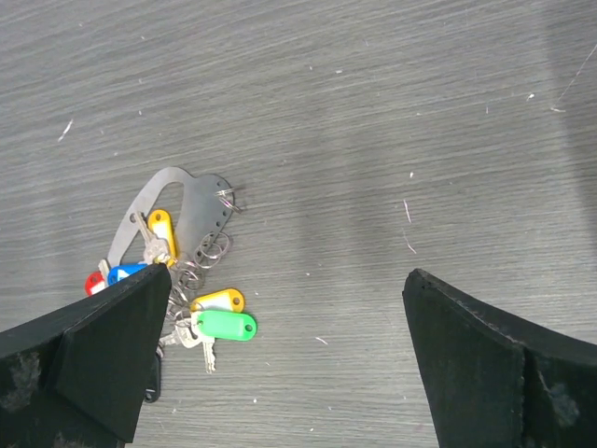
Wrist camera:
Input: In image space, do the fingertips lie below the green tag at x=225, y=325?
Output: no
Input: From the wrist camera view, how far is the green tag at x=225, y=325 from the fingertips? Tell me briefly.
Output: approx 18.7 cm
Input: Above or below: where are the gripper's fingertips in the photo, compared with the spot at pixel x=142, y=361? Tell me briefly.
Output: In the photo, the gripper's fingertips are above the spot at pixel x=142, y=361.
